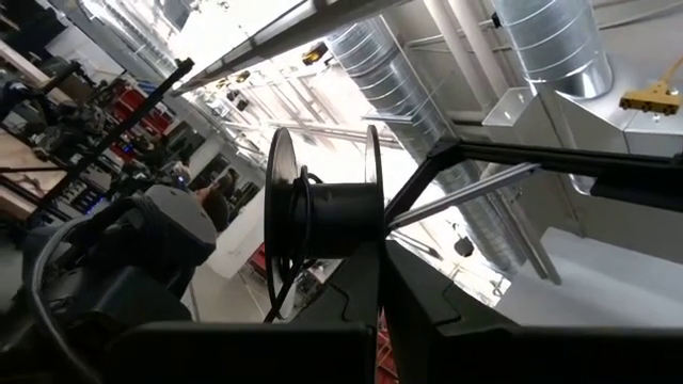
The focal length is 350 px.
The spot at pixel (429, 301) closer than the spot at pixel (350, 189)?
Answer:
Yes.
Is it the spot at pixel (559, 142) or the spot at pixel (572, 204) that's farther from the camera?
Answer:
The spot at pixel (572, 204).
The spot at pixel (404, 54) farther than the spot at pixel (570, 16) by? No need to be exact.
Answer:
Roughly 1.4 m.
